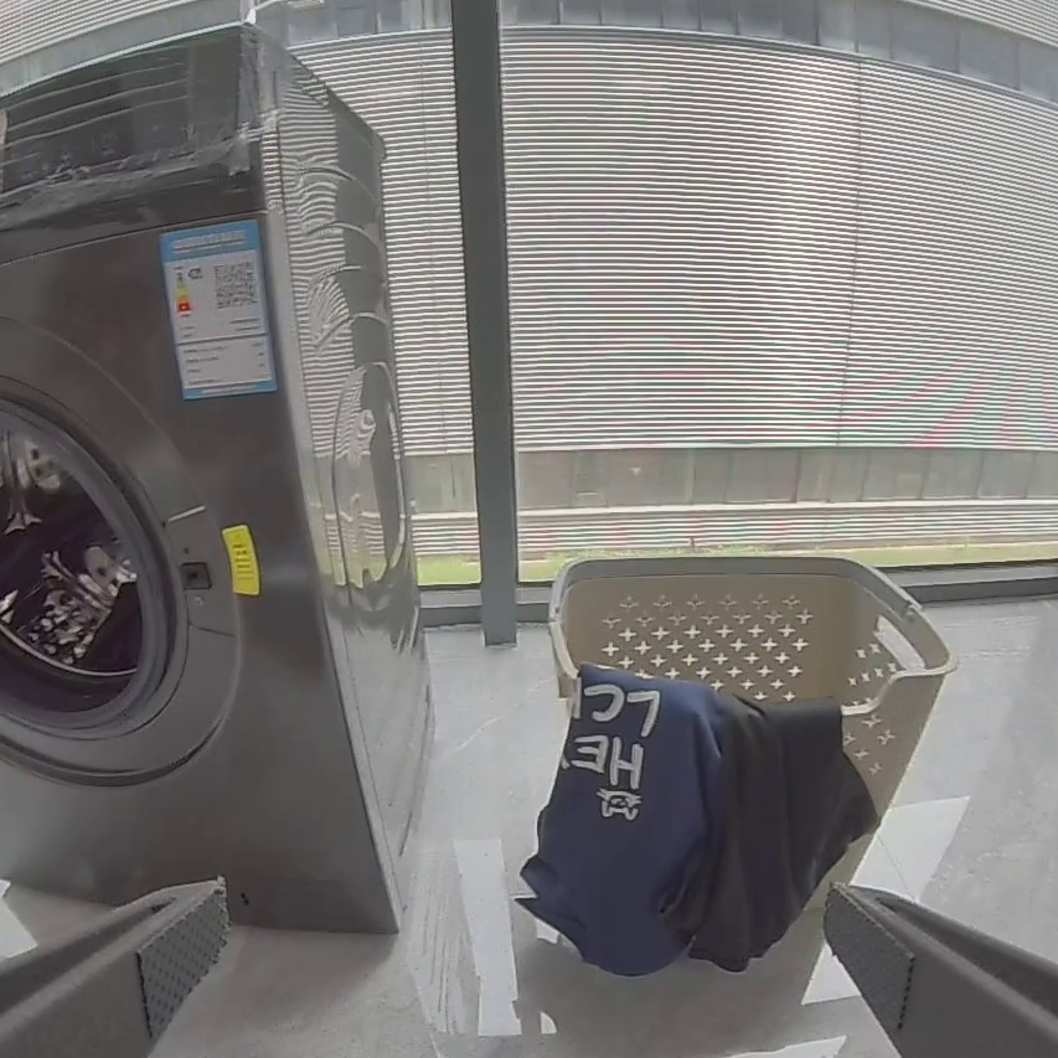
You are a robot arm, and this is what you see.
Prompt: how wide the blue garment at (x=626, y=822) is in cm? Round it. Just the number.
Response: 15

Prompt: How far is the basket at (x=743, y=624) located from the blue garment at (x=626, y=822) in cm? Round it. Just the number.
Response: 34

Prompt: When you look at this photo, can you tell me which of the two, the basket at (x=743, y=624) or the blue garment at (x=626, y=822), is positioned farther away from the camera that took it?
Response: basket

